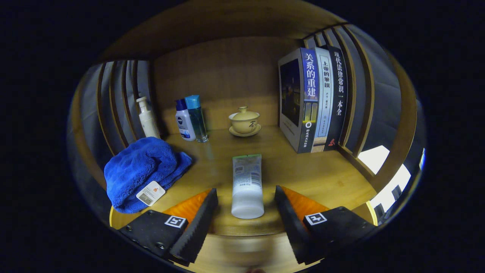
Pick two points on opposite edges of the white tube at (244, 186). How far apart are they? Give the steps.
Physical span ≈ 3.6 cm
Opposite edges: (232, 186), (262, 186)
Apparent span = 262 - 232 = 30 px
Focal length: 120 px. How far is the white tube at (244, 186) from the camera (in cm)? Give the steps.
Distance from the camera = focal length × physical span / apparent span = 120 × 3.6 / 30 = 14.4 cm
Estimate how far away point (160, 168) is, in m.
0.158
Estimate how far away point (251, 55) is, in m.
0.295
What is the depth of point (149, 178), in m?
0.139
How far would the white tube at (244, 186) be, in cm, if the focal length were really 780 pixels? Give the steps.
Distance from the camera = focal length × physical span / apparent span = 780 × 3.6 / 30 = 93.6 cm
